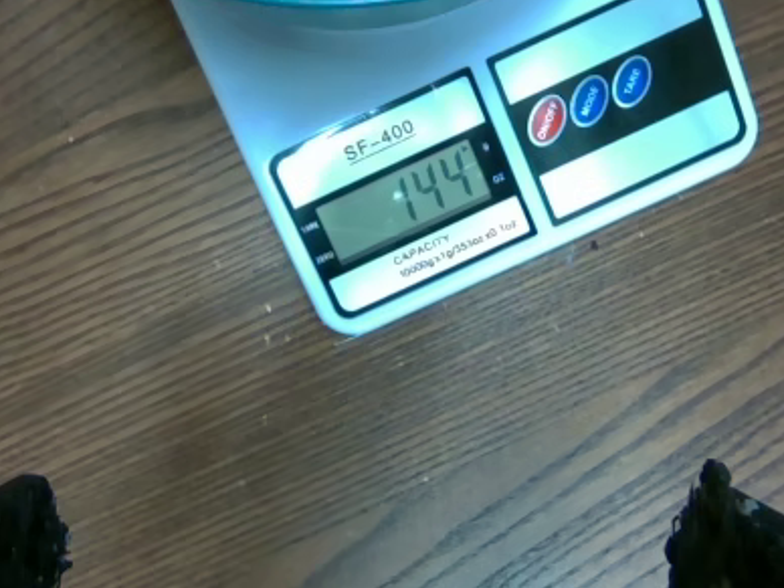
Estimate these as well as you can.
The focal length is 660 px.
Is the separation between the display at (427, 190) and the tool tip below 0.06 m? Yes or no? -> No.
Do I correct left or right to get aligned with the white scale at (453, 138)? -> right
Along the gripper's pointing direction, how far is the fingertip plane from the white scale? [m] Round it. Just the number. -> 0.13
